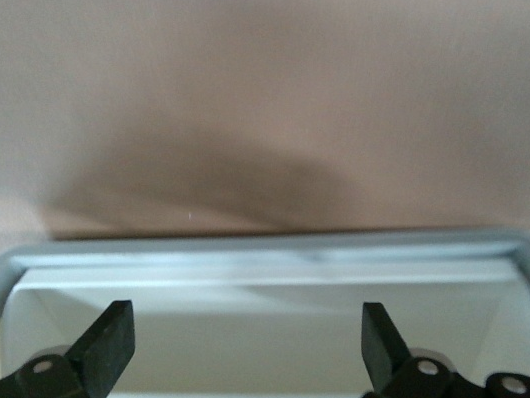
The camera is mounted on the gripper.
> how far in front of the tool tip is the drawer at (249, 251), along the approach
The drawer at (249, 251) is 3.2 cm ahead.
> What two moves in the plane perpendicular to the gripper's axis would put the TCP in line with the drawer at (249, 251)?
Shift 0.1 cm left and 2.2 cm up.
